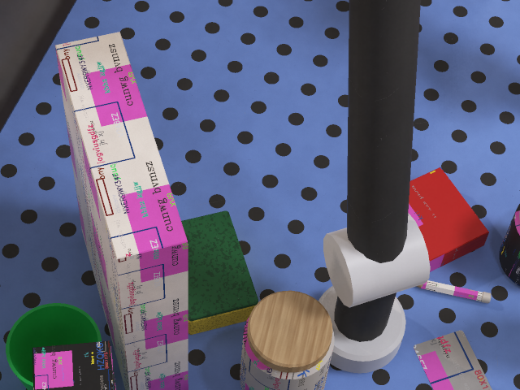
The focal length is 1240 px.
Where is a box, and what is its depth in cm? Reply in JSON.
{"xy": [444, 218], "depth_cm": 125.7}
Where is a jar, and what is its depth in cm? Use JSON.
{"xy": [287, 344], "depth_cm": 107.8}
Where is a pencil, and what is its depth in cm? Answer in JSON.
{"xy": [457, 291], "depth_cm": 123.4}
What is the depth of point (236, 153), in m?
1.32
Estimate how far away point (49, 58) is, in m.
1.38
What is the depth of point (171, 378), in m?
1.11
